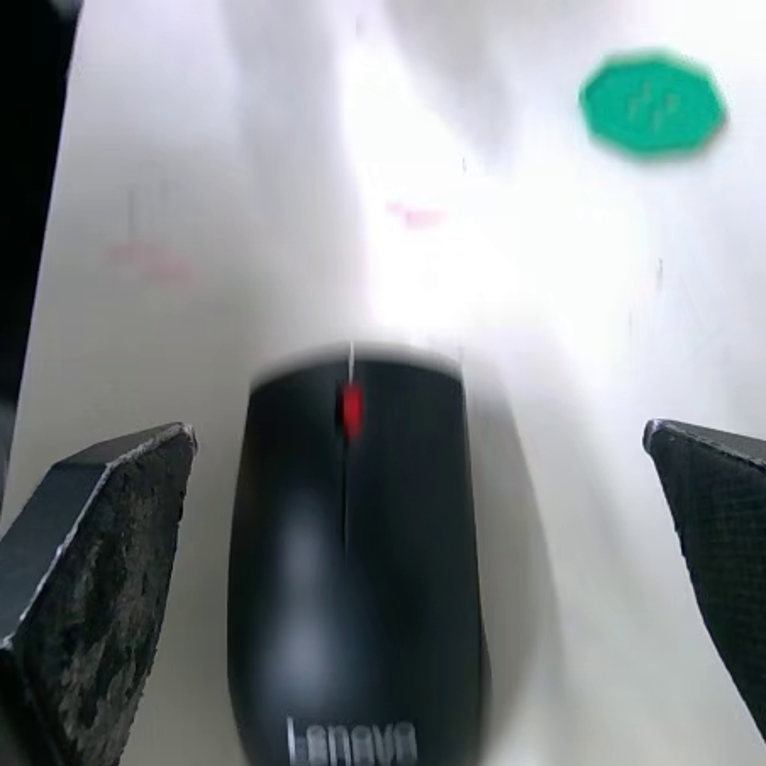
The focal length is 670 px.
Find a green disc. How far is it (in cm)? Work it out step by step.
Location: (649, 105)
Opposite edges: (585, 116), (719, 94)
Span in pixels = sqrt((719 - 585)^2 + (116 - 94)^2) = 136 px
Real span ≈ 4.3 cm
Depth = focal length * real span / span in pixels = 670 * 4.3 / 136 = 21.2 cm
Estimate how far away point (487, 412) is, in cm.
17.9
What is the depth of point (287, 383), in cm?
16.7
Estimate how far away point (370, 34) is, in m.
0.246
